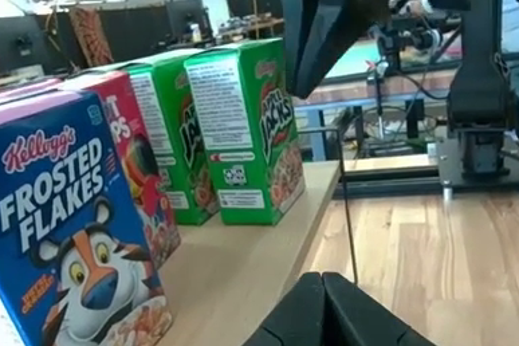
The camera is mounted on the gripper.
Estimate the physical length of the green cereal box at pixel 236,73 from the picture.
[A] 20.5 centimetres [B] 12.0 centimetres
[B] 12.0 centimetres
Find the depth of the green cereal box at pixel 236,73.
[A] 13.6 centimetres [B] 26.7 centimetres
[B] 26.7 centimetres
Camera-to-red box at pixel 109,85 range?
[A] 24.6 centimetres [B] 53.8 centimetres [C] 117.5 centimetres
[A] 24.6 centimetres
